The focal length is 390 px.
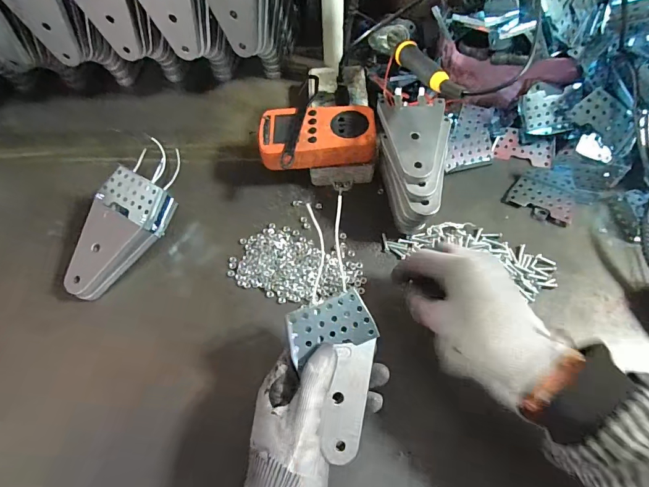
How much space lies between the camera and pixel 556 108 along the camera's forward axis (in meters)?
0.471

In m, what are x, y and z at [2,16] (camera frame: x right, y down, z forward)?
(-0.358, -0.252, 0.435)

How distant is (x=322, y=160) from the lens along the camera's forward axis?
0.428 metres

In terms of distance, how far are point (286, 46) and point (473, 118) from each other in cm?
28.5

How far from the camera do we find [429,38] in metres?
0.534

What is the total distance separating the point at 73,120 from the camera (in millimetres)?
506

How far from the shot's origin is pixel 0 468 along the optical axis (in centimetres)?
34.2

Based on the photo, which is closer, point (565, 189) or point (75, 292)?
point (75, 292)

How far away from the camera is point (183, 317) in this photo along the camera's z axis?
1.306 ft

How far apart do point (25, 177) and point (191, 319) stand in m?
0.324

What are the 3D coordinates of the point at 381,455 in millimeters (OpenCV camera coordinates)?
(48, 179, 325)

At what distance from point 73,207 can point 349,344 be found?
385mm

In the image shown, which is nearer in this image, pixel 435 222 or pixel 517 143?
pixel 435 222

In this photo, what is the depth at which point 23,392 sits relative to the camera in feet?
1.223

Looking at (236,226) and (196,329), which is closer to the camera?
(196,329)

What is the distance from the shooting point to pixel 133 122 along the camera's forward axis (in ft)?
1.760

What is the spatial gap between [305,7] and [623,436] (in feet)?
2.203

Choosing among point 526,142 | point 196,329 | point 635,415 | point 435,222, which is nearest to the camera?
point 635,415

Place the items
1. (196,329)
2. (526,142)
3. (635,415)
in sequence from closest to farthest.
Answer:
(635,415) < (196,329) < (526,142)

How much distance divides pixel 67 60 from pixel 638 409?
0.649 meters

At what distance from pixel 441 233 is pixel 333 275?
12.8 cm

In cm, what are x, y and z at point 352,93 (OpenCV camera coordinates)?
(3.6, -19.5, 50.4)

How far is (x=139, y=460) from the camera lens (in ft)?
1.114
